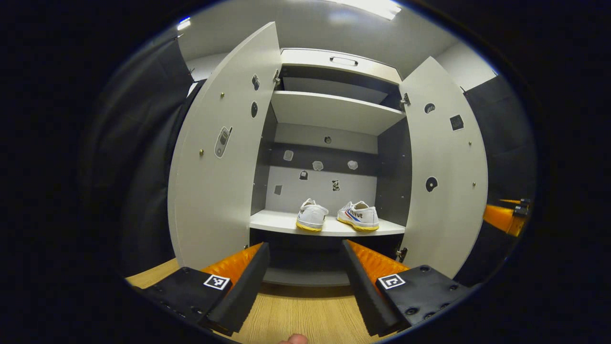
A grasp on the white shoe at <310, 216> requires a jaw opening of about 6.1 cm.
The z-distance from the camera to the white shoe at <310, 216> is 33.4 cm.
